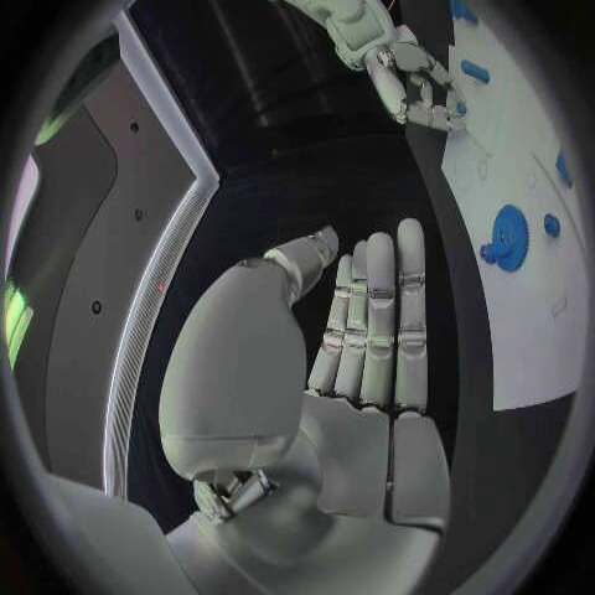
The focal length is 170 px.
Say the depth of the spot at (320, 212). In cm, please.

72.4

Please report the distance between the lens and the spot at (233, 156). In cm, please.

110.3

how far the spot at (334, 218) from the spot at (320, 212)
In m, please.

0.079

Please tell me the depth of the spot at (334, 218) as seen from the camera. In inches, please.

26.8

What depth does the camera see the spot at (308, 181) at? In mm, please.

826

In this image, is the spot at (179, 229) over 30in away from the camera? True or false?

true

